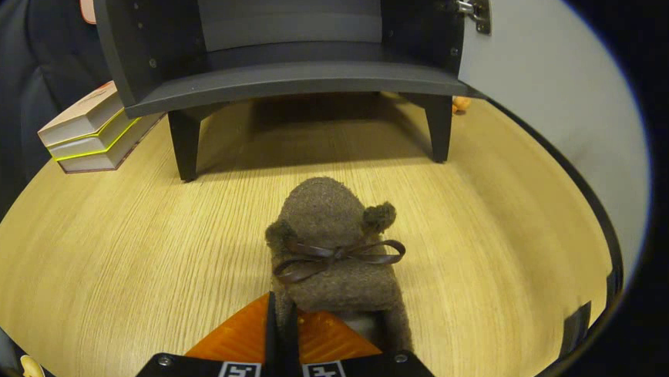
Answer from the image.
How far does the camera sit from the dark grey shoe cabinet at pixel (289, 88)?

Around 0.190 m.

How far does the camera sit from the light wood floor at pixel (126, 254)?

Around 0.182 m.

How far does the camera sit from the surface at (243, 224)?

Around 0.229 m.

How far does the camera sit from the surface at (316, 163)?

Around 0.309 m.

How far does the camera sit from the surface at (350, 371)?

Around 0.064 m.

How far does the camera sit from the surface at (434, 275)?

Around 0.191 m.

